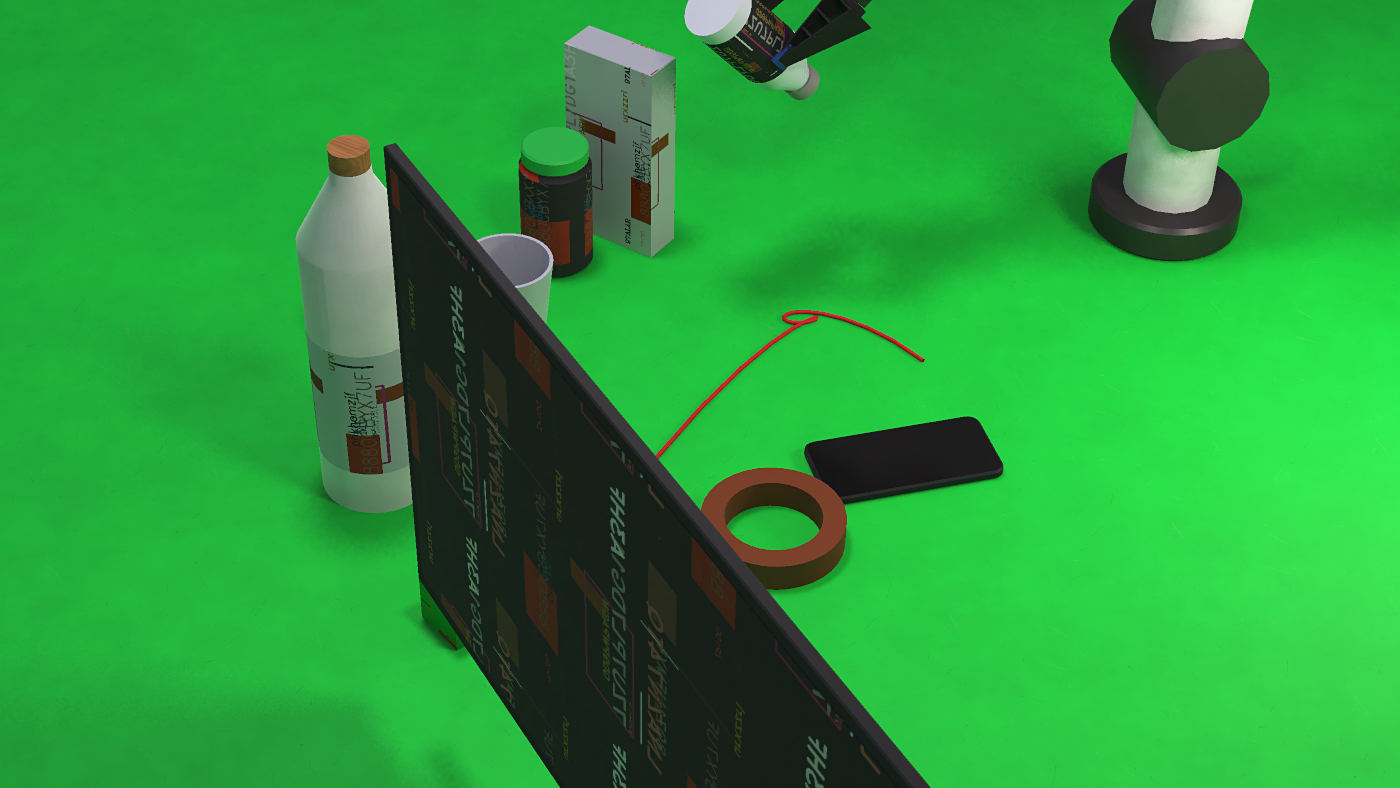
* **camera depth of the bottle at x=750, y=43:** 6.2 feet
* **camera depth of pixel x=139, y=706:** 5.5 feet
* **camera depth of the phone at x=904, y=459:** 6.2 feet
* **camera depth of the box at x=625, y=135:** 6.7 feet
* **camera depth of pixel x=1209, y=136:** 6.7 feet
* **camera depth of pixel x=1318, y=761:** 5.4 feet
